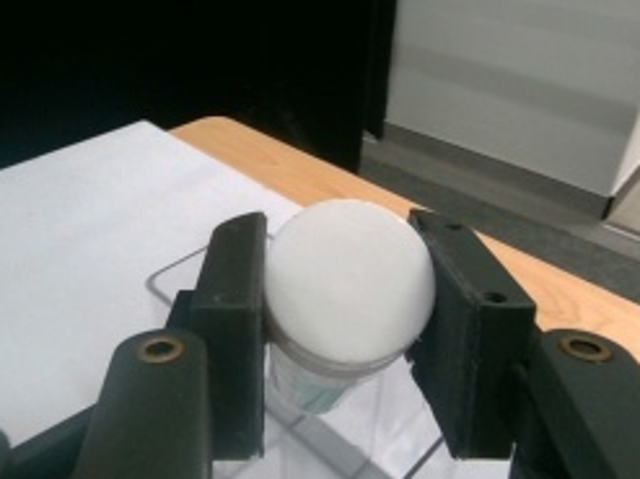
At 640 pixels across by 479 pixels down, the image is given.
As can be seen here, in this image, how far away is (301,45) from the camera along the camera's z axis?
4.135 ft

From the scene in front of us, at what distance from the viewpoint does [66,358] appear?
0.33m

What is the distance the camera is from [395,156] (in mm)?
1907

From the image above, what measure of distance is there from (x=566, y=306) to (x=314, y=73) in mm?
991

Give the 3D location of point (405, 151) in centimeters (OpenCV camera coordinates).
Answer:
(28.8, -30.2, 194.0)

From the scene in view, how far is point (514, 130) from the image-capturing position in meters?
1.67

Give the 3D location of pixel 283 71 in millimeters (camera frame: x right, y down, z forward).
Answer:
(-88, -399, 1323)

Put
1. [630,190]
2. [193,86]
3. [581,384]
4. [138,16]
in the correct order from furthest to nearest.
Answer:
1. [630,190]
2. [193,86]
3. [138,16]
4. [581,384]

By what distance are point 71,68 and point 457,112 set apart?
119.1 cm

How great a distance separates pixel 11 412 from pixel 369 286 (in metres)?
0.28

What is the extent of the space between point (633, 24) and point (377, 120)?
0.80m

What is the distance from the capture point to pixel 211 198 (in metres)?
0.47

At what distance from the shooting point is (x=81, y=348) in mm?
334

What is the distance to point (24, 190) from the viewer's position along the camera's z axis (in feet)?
1.56

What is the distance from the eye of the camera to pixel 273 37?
1291 mm

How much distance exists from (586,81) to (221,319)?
1.61 m

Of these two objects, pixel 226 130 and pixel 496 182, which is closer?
pixel 226 130

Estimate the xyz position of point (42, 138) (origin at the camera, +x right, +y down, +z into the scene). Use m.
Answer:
(-0.466, -0.170, 0.914)

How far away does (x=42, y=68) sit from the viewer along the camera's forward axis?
2.847 ft

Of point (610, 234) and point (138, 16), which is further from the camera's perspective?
point (610, 234)

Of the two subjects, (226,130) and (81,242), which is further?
(226,130)

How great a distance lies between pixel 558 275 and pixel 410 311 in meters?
0.38

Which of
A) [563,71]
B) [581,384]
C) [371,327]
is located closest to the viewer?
[581,384]
